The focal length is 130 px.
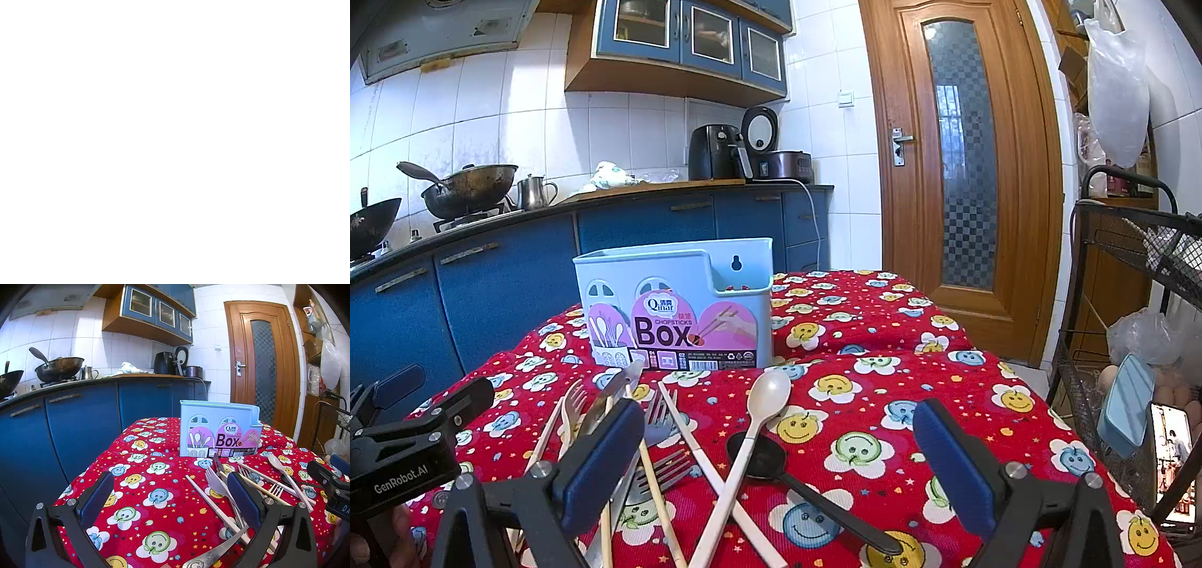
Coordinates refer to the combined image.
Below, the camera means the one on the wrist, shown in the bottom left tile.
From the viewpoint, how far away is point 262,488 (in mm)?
155

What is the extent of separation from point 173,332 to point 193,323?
0.548 m

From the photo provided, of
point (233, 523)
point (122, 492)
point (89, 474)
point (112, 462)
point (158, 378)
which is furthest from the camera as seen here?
point (158, 378)

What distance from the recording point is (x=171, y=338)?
4.181ft

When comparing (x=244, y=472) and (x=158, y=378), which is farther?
(x=158, y=378)

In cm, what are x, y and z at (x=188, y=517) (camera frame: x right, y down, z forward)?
(1.9, 10.0, 13.8)

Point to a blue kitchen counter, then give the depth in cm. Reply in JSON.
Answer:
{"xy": [87, 415], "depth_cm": 52.6}

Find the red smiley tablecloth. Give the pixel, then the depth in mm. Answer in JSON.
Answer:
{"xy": [153, 480], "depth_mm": 206}

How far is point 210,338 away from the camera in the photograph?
4.390 feet

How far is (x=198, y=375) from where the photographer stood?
143.2cm

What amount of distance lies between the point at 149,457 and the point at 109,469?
0.283 ft

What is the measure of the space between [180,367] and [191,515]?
4.224ft

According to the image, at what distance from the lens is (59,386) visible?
380 mm

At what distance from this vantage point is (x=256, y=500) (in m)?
0.065

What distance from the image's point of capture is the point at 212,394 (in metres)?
1.585

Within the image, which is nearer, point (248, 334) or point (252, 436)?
point (252, 436)

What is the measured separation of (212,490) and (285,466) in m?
0.177

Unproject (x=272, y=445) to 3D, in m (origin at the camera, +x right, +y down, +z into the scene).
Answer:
(0.297, 0.035, 0.319)

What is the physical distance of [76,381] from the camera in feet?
1.435
